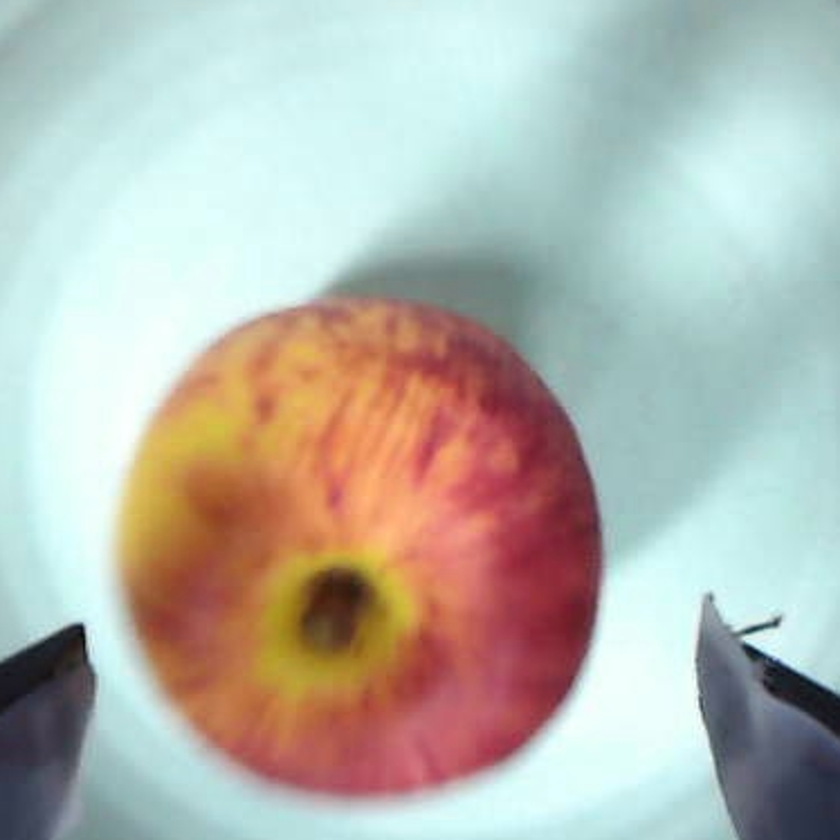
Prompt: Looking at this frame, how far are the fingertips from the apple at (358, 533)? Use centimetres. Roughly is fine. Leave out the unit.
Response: 2

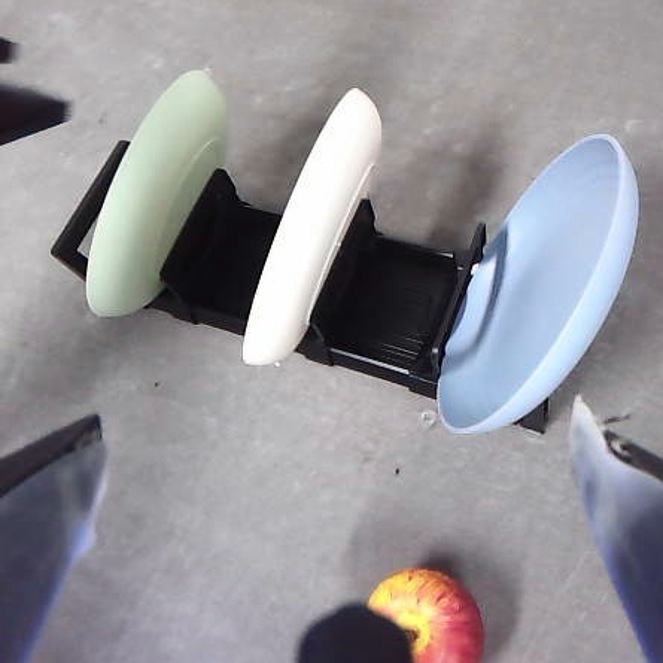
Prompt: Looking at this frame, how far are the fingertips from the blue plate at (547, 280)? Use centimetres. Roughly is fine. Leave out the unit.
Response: 32

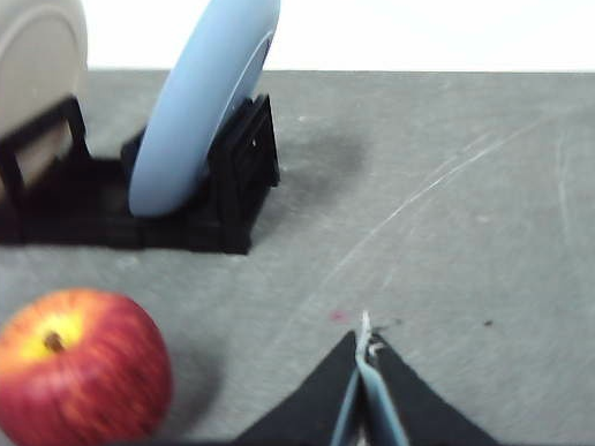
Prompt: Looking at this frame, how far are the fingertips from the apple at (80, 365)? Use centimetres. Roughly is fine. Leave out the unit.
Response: 13

